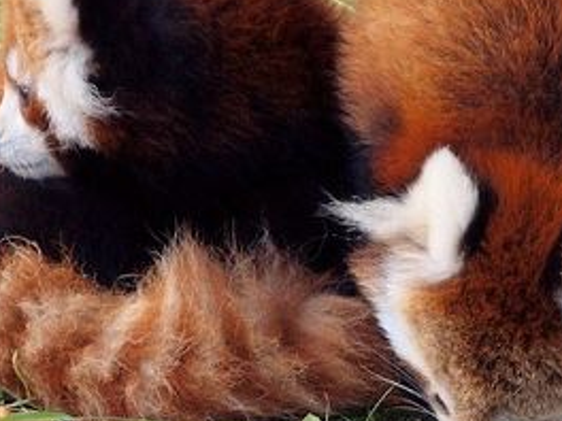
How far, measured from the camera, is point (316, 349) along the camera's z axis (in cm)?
353

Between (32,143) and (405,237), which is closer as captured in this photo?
(405,237)

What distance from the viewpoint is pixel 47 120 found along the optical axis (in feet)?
12.7

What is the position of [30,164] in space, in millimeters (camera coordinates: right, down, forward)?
(-569, -105, 3927)

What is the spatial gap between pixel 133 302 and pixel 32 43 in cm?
69

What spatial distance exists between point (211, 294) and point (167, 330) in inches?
4.6

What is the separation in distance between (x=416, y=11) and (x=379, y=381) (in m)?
0.79

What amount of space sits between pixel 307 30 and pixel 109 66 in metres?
0.47

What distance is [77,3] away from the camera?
3.70 metres

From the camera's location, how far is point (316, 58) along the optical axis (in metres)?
3.92

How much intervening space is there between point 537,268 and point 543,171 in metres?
0.20

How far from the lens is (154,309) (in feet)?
11.7

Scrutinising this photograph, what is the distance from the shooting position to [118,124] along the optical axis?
3.80 metres

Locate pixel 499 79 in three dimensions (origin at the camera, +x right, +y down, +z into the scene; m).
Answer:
(0.44, -0.26, 3.40)

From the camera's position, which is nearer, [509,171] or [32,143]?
[509,171]

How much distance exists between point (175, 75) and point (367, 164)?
0.48m

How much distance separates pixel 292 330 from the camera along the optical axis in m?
3.54

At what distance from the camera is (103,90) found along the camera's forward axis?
3.78 meters

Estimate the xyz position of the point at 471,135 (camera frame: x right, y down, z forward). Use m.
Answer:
(0.37, -0.15, 3.34)

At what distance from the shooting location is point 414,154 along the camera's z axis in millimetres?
3392
